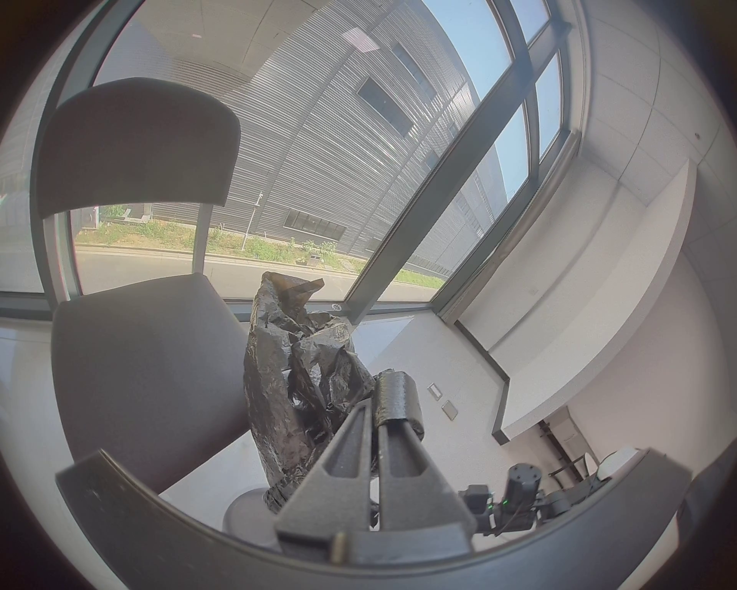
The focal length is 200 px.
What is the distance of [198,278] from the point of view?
1.215ft

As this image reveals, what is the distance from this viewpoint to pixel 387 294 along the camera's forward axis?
1663 millimetres

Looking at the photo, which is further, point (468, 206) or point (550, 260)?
point (550, 260)

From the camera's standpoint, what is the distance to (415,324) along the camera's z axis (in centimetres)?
190.5

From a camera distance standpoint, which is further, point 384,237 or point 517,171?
point 517,171

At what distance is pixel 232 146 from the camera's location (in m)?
0.28

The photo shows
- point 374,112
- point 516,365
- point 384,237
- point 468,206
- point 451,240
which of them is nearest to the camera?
point 374,112

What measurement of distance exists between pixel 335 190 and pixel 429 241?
3.073 ft

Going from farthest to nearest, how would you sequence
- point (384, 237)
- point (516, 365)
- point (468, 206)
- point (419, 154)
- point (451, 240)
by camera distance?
point (516, 365) > point (451, 240) > point (468, 206) > point (384, 237) > point (419, 154)

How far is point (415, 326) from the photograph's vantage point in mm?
1874

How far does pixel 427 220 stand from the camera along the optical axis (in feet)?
3.31

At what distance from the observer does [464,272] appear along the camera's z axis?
225.5cm

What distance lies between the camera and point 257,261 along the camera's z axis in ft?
2.57

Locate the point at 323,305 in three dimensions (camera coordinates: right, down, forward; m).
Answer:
(-0.283, 0.056, 1.213)

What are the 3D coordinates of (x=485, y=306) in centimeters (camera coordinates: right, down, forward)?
(151.5, 13.7, 235.2)

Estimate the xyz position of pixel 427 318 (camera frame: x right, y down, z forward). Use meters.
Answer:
(0.669, 0.255, 2.200)

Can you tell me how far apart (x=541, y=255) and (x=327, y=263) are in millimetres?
2494

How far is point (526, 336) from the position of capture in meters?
2.04

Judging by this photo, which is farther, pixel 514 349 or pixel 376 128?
pixel 514 349

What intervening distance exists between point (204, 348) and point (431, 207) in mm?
1098

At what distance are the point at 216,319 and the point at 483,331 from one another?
2.75 meters

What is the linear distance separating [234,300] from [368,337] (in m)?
0.84

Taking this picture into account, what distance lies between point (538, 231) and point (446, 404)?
7.539 ft
